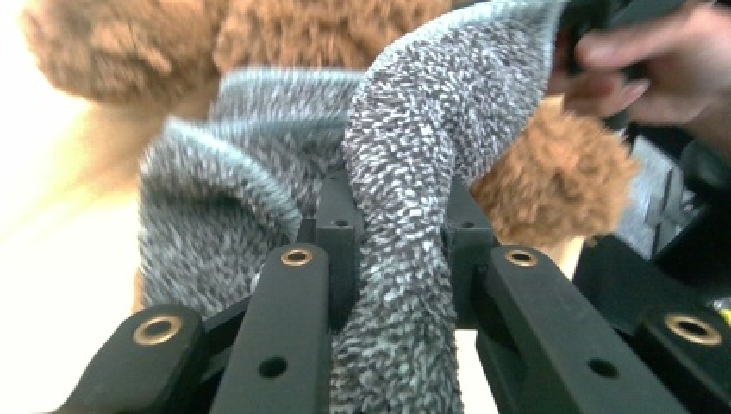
The camera is separated from the spot at (192,323) by 6.0 cm.
The image puts the spot at (371,237) at a depth of 8.4 cm.
Seen from the camera, the spot at (593,71) lies at a depth of 19.6 cm.
The spot at (126,97) appears at a camera distance of 16.8 cm.
